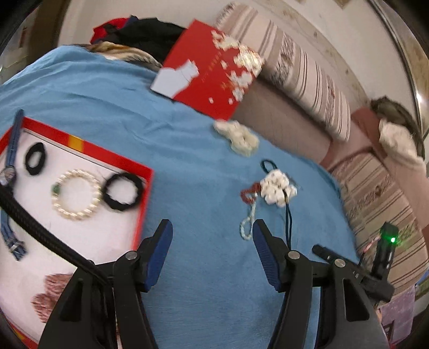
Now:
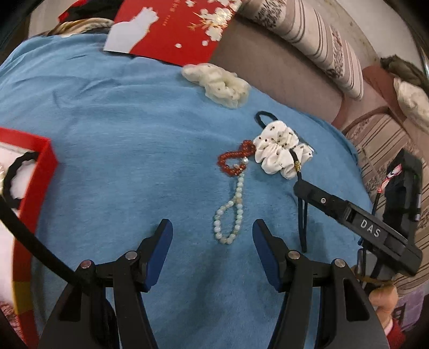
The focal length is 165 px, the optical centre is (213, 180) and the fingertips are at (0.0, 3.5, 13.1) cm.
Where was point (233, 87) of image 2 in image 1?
[249, 142]
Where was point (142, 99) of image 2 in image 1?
[192, 146]
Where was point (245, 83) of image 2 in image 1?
[257, 138]
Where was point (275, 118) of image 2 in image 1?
[274, 165]
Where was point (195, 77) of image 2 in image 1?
[224, 132]
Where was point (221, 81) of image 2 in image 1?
[242, 137]
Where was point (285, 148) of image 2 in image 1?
[279, 188]
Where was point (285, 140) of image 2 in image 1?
[280, 183]
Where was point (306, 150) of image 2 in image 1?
[293, 189]
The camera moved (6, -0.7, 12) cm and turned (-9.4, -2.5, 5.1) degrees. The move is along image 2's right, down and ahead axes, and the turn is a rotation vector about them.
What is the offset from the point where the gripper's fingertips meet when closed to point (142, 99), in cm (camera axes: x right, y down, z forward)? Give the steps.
Match in image 1: (192, 146)
Lens distortion: too large to triangulate
Estimated depth ≈ 18.1 cm
Right of the camera ≈ -9.2 cm
Down from the camera ≈ -10.4 cm
Offset = (right, down, depth) - fingertips = (-9.2, -10.4, 18.1) - (0.0, 3.5, 13.1) = (-9.2, -13.9, 5.0) cm
Between the fingers? no
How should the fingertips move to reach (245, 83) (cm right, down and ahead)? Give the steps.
Match in image 1: (257, 138)
Lens distortion: too large to triangulate
Estimated depth ≈ 26.3 cm
Right of the camera ≈ 6.0 cm
Down from the camera ≈ -17.7 cm
Offset = (right, down, depth) - fingertips = (6.0, -17.7, 26.3) - (0.0, 3.5, 13.1) = (6.0, -21.2, 13.2) cm
Between the fingers? no
